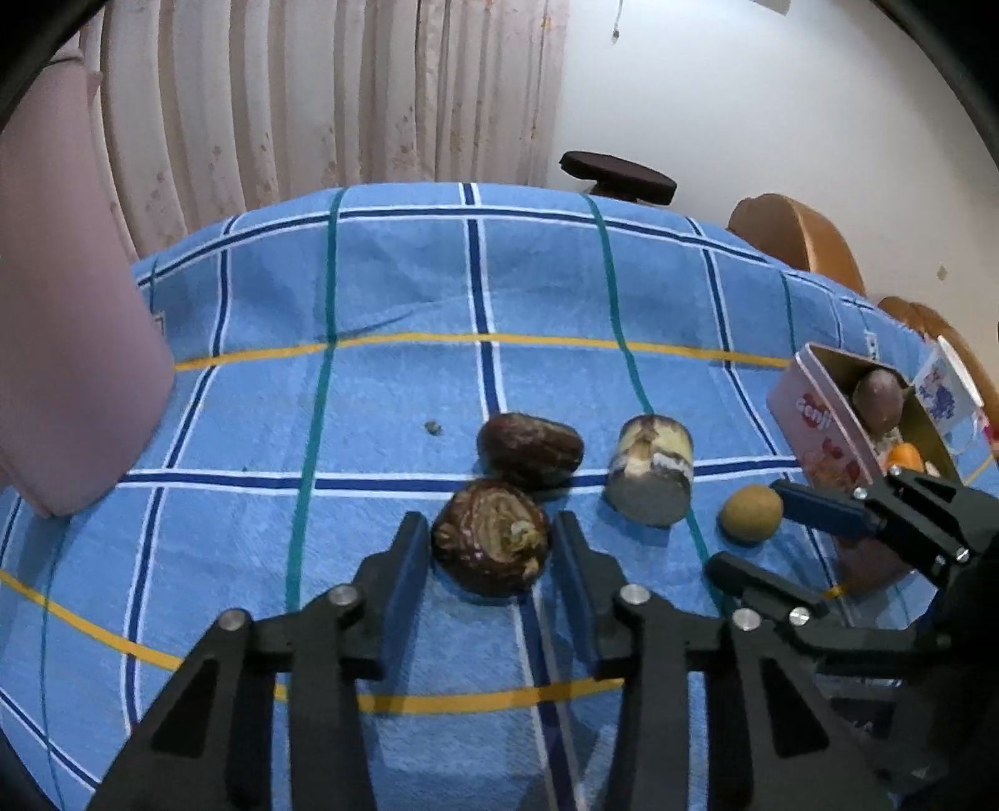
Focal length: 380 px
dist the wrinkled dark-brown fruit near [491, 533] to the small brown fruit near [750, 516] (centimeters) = 10.8
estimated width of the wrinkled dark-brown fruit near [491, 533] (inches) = 1.4
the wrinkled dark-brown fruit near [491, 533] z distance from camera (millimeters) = 111
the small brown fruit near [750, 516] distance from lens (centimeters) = 12.7
